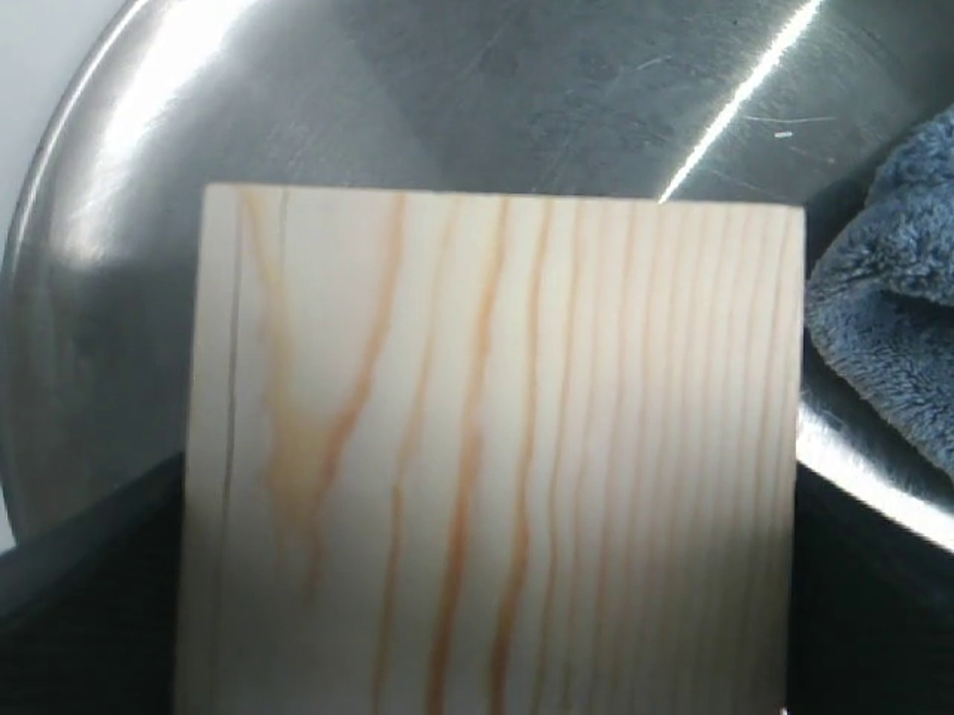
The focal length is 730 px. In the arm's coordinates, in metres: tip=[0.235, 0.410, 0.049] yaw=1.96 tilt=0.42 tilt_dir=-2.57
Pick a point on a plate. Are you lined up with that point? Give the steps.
Plate: at (449, 90)
Spot straight below the gripper: (496, 483)
Offset right in the image ≈ -0.013 m
Offset up in the image ≈ 0.096 m
Image right, in the arm's axes = (cos(yaw), sin(yaw)) = (cos(1.96), sin(1.96)) = (-0.379, 0.925)
Image up, in the arm's axes = (-sin(yaw), cos(yaw)) = (-0.925, -0.379)
Move = offset right * image right + offset up * image up = -0.013 * (-0.379, 0.925) + 0.096 * (-0.925, -0.379) = (-0.084, -0.048) m
New position = tip + move = (0.235, 0.410) + (-0.084, -0.048) = (0.151, 0.362) m
Distance to move = sqrt((-0.084)^2 + (-0.048)^2) = 0.097 m
Lined up (within 0.02 m)? 0.097 >= 0.02, so no
